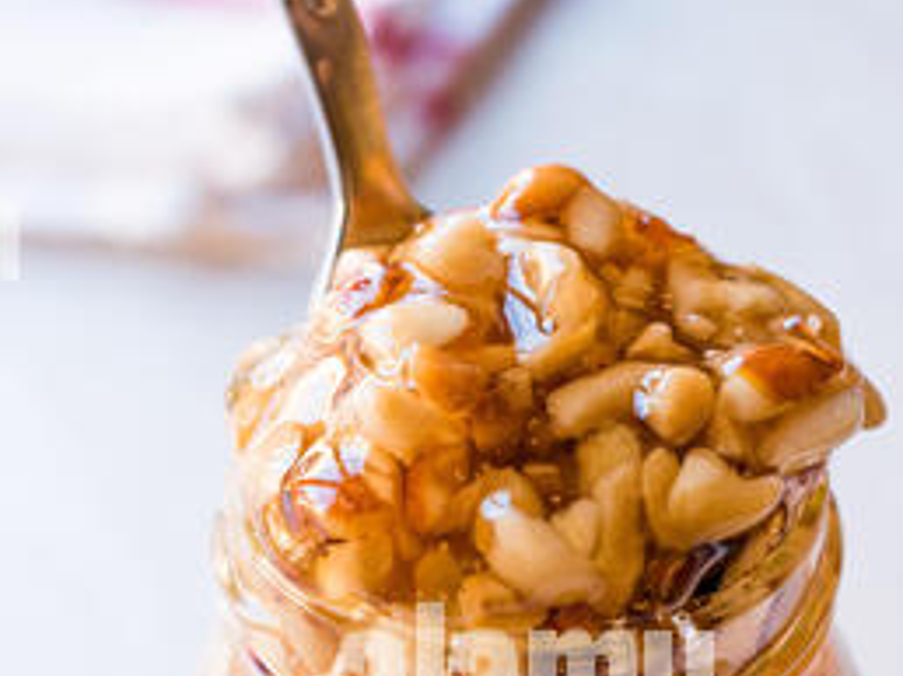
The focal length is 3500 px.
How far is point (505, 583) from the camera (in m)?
0.344
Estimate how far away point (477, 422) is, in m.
0.349
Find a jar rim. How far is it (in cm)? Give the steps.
Position in the image: (733, 646)
Endpoints: (250, 667), (817, 653)
Size in the image = √((817 − 250)² + (667 − 653)²) = 567 px
Real size ≈ 5.9 cm
Distance = focal length × real size / size in the image = 3500 × 5.9 / 567 = 36.4 cm
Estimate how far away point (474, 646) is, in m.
0.347
